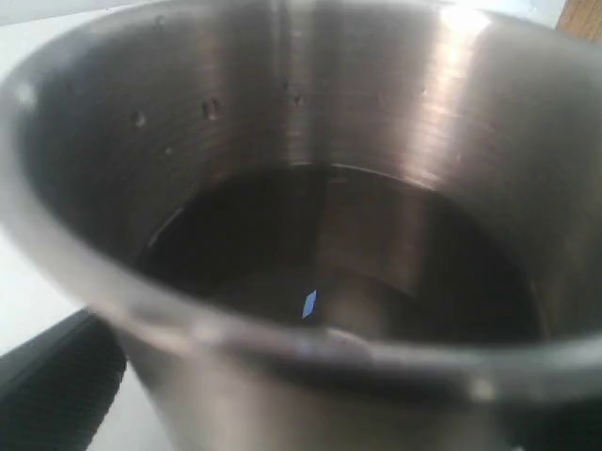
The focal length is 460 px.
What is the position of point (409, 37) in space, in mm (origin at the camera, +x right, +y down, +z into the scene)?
(22, -33, 93)

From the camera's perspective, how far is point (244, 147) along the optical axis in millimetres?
104

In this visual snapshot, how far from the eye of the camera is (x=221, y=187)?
0.344ft

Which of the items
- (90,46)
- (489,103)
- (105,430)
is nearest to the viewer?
(90,46)

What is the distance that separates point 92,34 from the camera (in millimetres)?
68

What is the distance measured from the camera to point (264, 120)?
0.103 m

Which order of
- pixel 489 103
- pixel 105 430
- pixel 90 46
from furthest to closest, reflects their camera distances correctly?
pixel 105 430 → pixel 489 103 → pixel 90 46

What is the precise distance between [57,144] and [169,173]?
31 mm

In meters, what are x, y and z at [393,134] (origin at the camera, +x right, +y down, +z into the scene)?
(0.021, -0.016, 0.104)

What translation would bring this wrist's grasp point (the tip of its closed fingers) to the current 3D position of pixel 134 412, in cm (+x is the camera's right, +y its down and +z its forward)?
(-5.6, 3.6, 3.3)

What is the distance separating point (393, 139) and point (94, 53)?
0.063m

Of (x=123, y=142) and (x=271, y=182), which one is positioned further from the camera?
(x=271, y=182)

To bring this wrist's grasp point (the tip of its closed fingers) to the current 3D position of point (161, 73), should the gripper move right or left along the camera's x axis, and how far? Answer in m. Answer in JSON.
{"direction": "left", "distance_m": 0.026}

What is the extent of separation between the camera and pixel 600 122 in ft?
0.245

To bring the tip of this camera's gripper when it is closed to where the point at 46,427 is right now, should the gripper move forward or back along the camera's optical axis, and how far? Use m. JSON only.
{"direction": "back", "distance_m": 0.033}

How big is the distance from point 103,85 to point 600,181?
0.259 feet

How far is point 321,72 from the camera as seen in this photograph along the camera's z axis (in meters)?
0.099

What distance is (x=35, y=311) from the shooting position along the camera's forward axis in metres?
0.184

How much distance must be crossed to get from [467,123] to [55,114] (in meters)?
0.075

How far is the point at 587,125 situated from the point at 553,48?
15 millimetres

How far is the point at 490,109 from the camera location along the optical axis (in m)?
0.091

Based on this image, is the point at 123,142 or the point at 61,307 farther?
the point at 61,307

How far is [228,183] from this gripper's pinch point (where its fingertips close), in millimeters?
43

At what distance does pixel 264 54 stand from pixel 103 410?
3.51 inches

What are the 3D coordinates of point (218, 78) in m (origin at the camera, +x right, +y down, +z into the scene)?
(-0.016, -0.025, 0.092)

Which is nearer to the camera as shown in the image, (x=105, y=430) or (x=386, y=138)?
(x=386, y=138)

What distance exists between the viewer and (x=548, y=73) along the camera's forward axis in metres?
0.082
